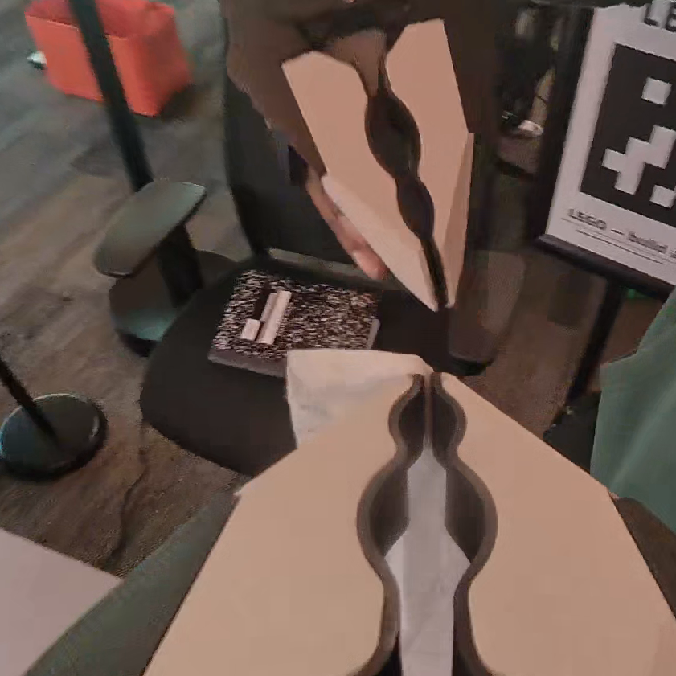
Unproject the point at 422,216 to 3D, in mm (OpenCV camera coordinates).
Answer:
(35, -44, 257)

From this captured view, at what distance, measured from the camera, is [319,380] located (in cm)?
14.4

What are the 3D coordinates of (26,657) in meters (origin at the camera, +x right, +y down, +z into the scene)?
(-0.279, 0.298, 0.600)

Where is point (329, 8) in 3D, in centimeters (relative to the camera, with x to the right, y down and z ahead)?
(0.1, -11.2, 25.2)

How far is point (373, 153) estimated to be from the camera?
252mm

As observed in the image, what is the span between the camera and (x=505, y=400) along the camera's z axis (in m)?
1.68

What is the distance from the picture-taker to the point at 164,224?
109.7 cm

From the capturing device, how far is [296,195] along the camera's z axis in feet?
3.96

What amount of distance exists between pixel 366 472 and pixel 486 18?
0.21 meters

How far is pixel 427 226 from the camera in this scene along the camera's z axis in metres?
0.25

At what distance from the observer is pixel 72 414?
1.67 metres

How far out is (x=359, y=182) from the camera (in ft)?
0.82

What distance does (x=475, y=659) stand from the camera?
0.216ft
